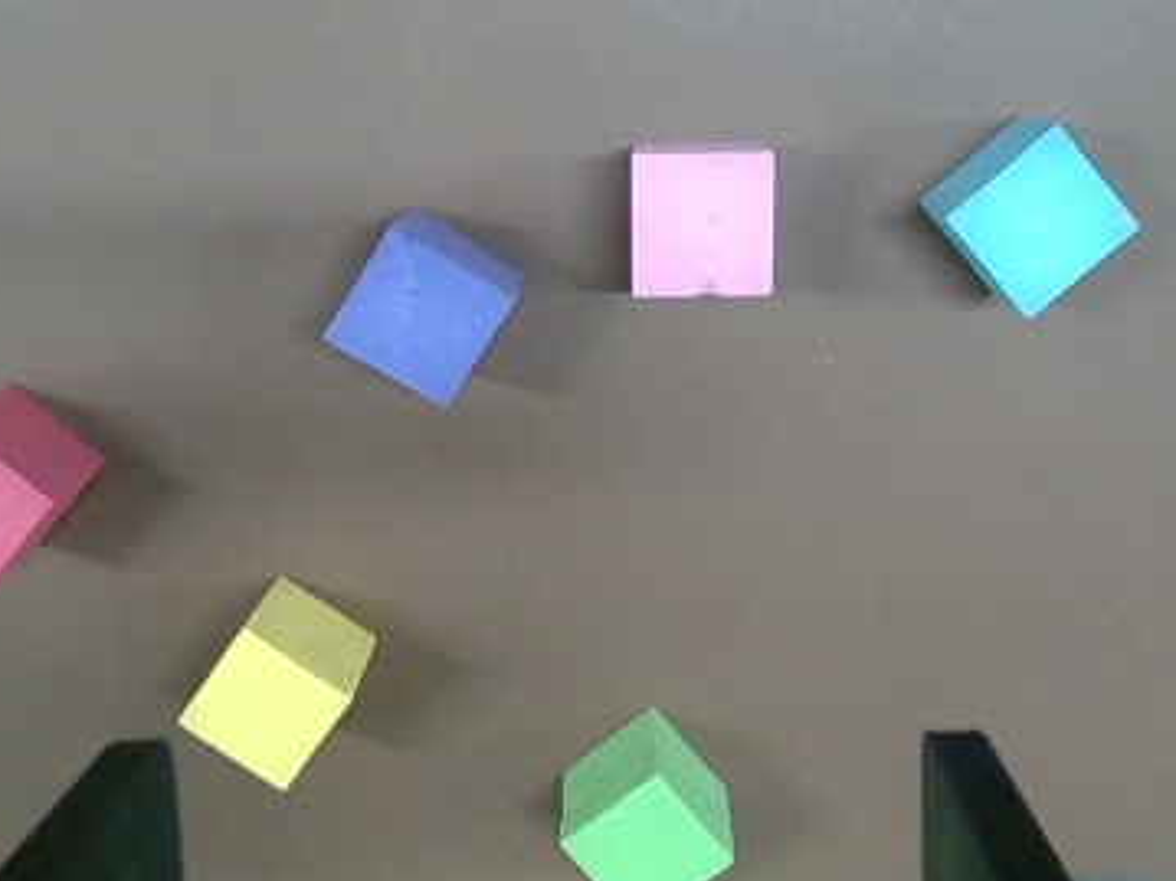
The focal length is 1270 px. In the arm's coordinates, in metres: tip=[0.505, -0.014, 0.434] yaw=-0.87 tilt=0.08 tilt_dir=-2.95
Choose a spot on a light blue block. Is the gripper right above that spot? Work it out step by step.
Light blue block: at (1033, 217)
Where the gripper would land: (638, 263)
Gap right in the image ≈ 0.166 m
Gap up in the image ≈ 0.018 m
Image right, in the arm's axes = (cos(yaw), sin(yaw)) = (cos(-0.87), sin(-0.87)) = (0.645, -0.764)
Image up, in the arm's axes = (-sin(yaw), cos(yaw)) = (0.764, 0.645)
Move = gap right × image right + gap up × image up = 0.166 × (0.645, -0.764) + 0.018 × (0.764, 0.645) = (0.121, -0.115) m
Goal = tip + move = (0.505, -0.014) + (0.121, -0.115) = (0.626, -0.129) m
Distance to move = √(0.121² + (-0.115)²) = 0.167 m
Lined up (within 0.02 m)? 0.167 ≥ 0.02, so no
